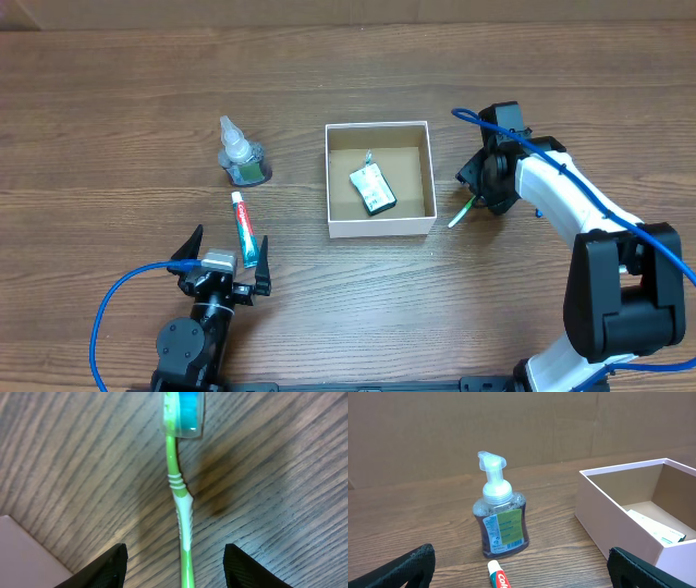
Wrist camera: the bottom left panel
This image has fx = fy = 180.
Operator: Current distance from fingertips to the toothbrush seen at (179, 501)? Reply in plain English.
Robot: That's about 3.5 centimetres.
